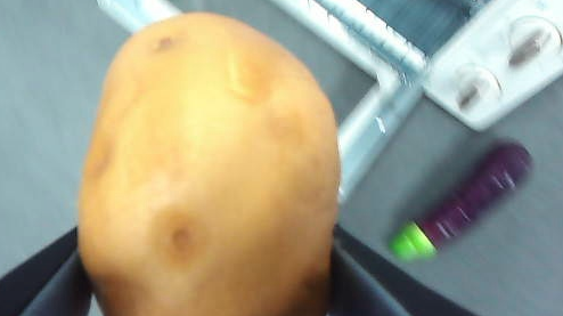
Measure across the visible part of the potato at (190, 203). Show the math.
Actual size ≈ 5.2 cm
Opposite edges: (81, 190), (334, 220)
Size in pixels = sqrt((334 - 81)^2 + (220 - 190)^2) = 255 px
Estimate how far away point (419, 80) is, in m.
0.51
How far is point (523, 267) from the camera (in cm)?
48.3
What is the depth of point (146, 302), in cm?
9.1
